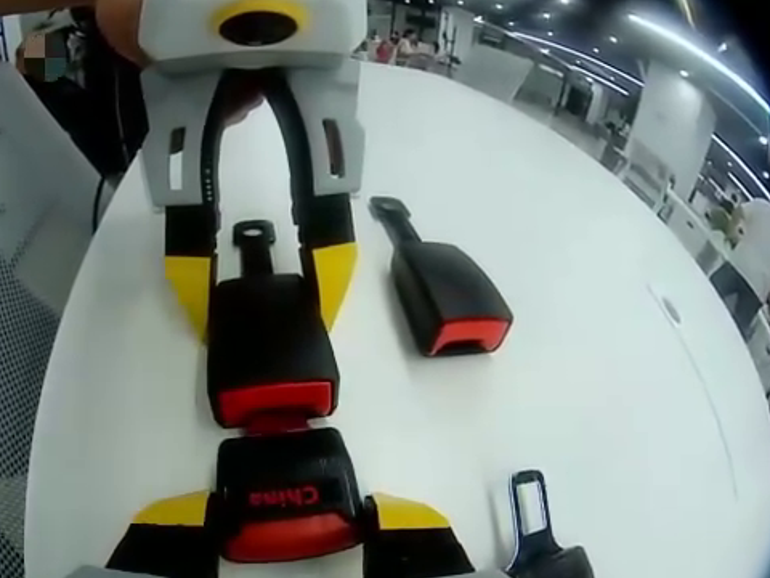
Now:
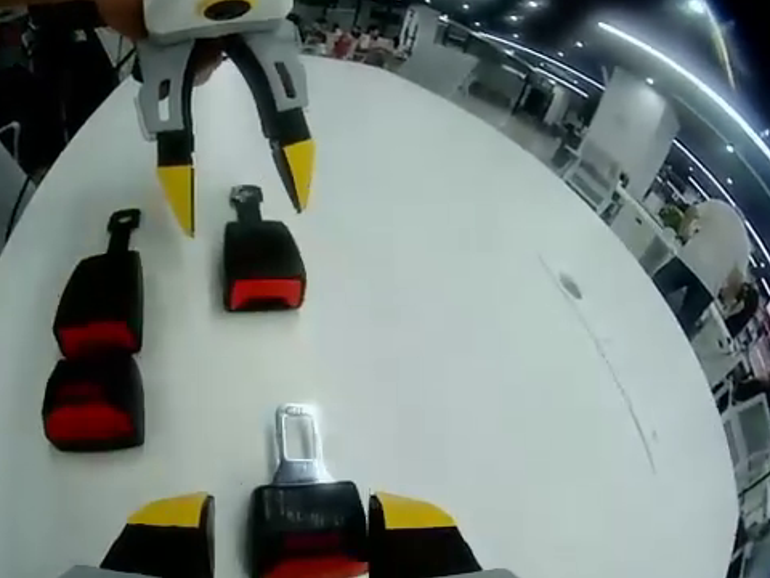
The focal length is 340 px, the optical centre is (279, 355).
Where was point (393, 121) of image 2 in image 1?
[484, 132]
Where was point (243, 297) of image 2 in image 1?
[449, 341]
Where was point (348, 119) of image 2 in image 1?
[446, 129]
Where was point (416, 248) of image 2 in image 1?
[557, 277]
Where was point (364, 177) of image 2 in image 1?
[491, 195]
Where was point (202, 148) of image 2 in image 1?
hidden
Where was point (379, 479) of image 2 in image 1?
[573, 531]
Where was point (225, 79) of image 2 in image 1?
hidden
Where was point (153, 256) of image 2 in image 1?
hidden
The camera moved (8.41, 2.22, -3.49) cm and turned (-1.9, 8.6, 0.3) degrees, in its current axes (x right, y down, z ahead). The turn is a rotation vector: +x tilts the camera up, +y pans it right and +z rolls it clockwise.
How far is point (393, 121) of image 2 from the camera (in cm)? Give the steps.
Same point in image 1: (484, 132)
Lens distortion: too large to triangulate
Estimated depth ≈ 49.9 cm
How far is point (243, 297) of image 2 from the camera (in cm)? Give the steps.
Same point in image 1: (449, 341)
Lens distortion: too large to triangulate
Estimated depth ≈ 20.4 cm
